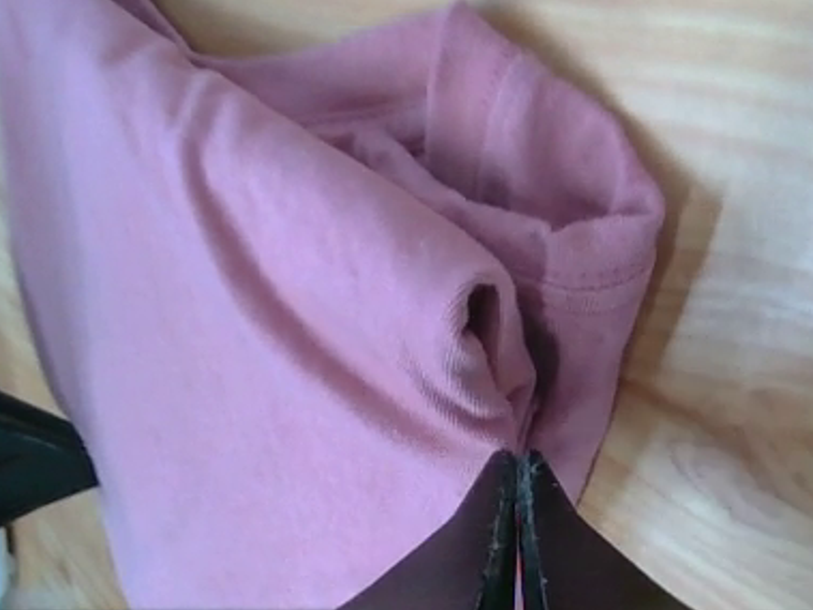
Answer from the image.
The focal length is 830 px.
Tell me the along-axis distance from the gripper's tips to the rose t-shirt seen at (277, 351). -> 46mm.
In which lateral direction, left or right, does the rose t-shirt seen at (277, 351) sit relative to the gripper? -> Left.
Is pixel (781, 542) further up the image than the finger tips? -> No.
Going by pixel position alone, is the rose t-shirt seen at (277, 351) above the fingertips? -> Yes.
